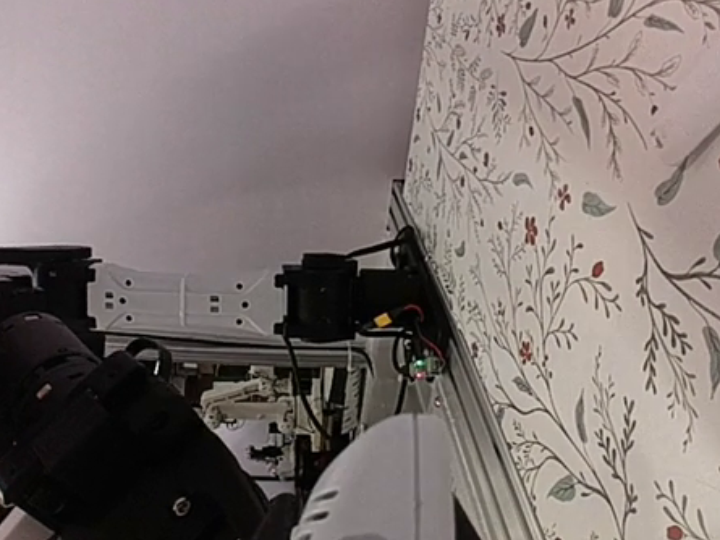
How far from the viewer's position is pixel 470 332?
1.464 ft

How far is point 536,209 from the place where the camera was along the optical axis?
1.087 ft

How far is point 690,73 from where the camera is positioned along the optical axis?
7.26 inches

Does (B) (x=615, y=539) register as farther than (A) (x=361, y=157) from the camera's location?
No

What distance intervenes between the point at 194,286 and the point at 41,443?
373 mm

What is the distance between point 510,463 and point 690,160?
237mm

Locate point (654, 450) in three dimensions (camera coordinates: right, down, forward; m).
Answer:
(0.125, 0.079, 0.206)

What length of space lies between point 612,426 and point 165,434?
0.198 m

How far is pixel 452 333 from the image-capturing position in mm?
493

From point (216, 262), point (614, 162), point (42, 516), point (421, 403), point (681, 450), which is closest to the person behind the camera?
point (42, 516)

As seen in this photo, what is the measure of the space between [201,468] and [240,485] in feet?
0.044

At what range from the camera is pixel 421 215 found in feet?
1.980

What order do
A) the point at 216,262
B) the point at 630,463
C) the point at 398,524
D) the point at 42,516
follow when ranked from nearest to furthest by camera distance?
the point at 398,524
the point at 42,516
the point at 630,463
the point at 216,262

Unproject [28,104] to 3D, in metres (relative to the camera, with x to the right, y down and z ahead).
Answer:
(-0.448, -0.216, 0.628)

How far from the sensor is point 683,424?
18.9cm

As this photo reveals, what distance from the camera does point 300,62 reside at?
652 millimetres

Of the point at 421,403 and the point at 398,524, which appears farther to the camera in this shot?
the point at 421,403

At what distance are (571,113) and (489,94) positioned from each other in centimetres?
13.3

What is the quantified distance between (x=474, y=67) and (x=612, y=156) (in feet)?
0.732

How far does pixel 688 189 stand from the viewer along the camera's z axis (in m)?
0.192

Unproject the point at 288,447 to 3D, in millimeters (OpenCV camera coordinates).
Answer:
(-511, 1286, 3855)

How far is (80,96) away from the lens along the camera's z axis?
63.6 cm

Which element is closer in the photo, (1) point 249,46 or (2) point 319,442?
(1) point 249,46
